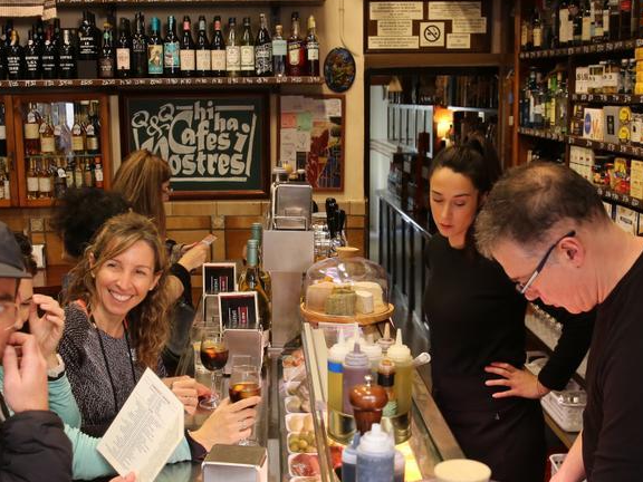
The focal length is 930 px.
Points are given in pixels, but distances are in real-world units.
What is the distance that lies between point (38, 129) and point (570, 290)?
16.7ft

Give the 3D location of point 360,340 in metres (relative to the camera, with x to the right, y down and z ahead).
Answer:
(0.11, 0.28, 2.59)

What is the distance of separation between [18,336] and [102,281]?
3.01 feet

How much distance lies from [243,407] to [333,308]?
0.80 meters

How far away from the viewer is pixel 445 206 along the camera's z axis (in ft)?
10.9

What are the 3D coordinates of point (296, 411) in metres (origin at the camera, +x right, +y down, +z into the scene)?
(-0.08, 0.51, 2.79)

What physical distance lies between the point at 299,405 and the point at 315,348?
0.95ft

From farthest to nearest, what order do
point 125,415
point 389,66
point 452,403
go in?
point 389,66, point 452,403, point 125,415

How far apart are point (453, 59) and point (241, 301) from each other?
3.43m

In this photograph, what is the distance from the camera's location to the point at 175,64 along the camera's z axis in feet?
20.3

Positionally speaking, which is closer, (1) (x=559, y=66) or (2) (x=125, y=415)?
(2) (x=125, y=415)

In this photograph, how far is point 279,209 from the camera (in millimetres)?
4665

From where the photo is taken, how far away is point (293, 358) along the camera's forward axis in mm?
3399

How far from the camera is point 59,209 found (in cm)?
405

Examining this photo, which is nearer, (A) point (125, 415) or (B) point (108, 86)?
(A) point (125, 415)

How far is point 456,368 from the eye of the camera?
3.34m

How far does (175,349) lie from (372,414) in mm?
1540

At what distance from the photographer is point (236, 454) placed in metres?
2.12

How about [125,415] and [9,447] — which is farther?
[125,415]

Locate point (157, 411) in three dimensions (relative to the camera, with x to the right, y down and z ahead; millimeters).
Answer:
(-385, 400, 2179)

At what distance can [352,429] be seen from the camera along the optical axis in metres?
2.39

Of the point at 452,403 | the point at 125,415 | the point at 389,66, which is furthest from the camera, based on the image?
the point at 389,66

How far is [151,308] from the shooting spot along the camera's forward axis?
303 centimetres
